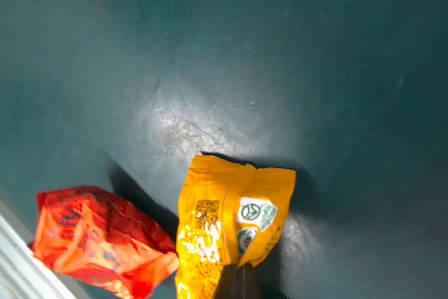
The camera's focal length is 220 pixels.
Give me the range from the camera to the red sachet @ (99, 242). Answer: 12.7 cm
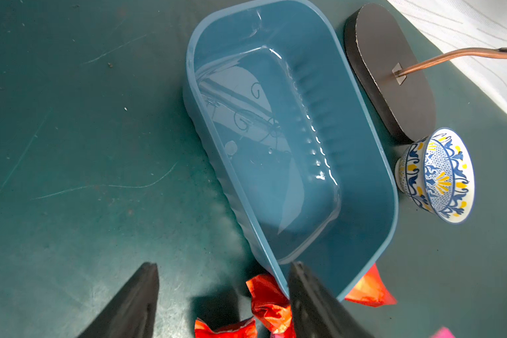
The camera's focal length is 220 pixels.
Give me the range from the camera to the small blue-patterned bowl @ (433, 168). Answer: 33.4 cm
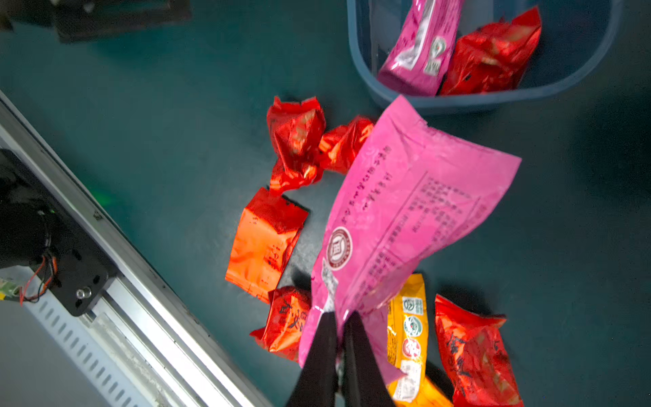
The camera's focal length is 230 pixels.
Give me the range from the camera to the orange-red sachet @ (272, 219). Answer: 21.5 cm
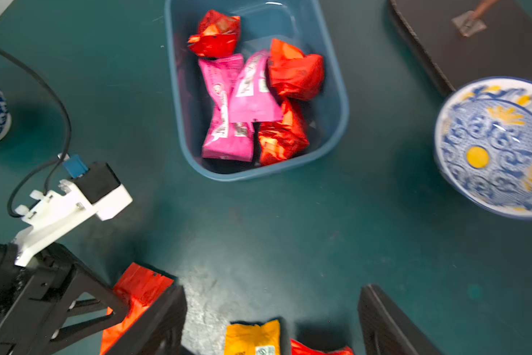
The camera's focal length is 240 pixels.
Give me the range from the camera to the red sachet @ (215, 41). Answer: 29.0 cm
